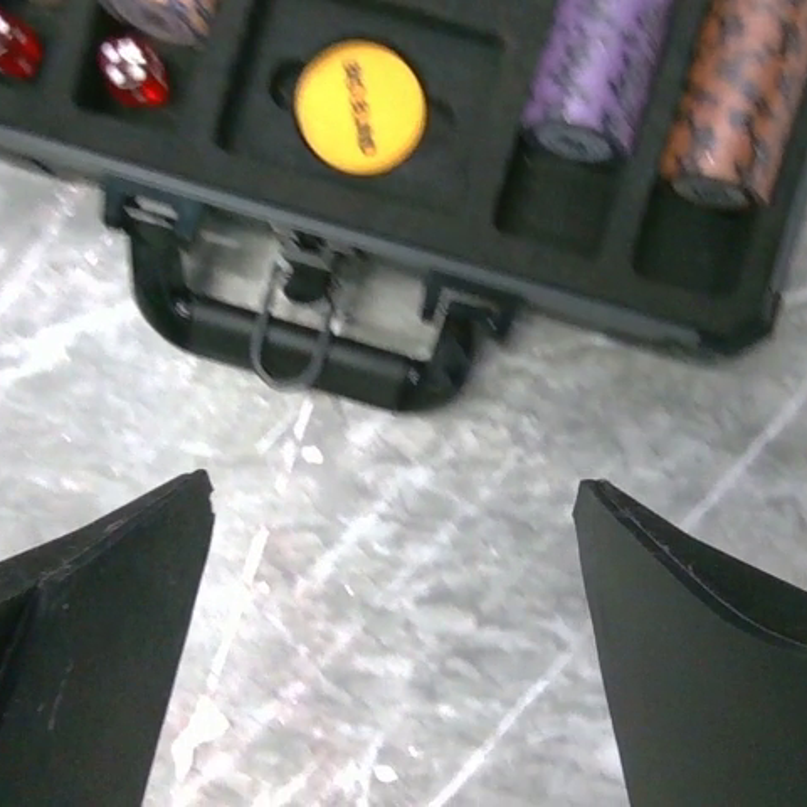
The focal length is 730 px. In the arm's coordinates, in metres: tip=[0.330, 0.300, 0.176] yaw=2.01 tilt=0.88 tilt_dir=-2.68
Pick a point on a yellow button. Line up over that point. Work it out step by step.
Yellow button: at (358, 105)
Where the gripper would land: (416, 446)
Error right in the image ≈ -0.020 m
Error up in the image ≈ 0.131 m
Image right, in the arm's axes = (cos(yaw), sin(yaw)) = (cos(2.01), sin(2.01)) = (-0.425, 0.905)
Image up, in the arm's axes = (-sin(yaw), cos(yaw)) = (-0.905, -0.425)
Move = error right × image right + error up × image up = -0.020 × (-0.425, 0.905) + 0.131 × (-0.905, -0.425) = (-0.110, -0.074) m
New position = tip + move = (0.330, 0.300) + (-0.110, -0.074) = (0.220, 0.226) m
Distance to move = √((-0.110)² + (-0.074)²) = 0.133 m
Already lined up (within 0.02 m)? 0.133 ≥ 0.02, so no
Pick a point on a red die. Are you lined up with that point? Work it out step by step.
Red die: at (135, 74)
Where the gripper would land: (416, 446)
Error right in the image ≈ -0.100 m
Error up in the image ≈ 0.138 m
Image right, in the arm's axes = (cos(yaw), sin(yaw)) = (cos(2.01), sin(2.01)) = (-0.425, 0.905)
Image up, in the arm's axes = (-sin(yaw), cos(yaw)) = (-0.905, -0.425)
Move = error right × image right + error up × image up = -0.100 × (-0.425, 0.905) + 0.138 × (-0.905, -0.425) = (-0.082, -0.149) m
New position = tip + move = (0.330, 0.300) + (-0.082, -0.149) = (0.248, 0.151) m
Distance to move = √((-0.082)² + (-0.149)²) = 0.170 m
Lined up (within 0.02 m)? 0.170 ≥ 0.02, so no
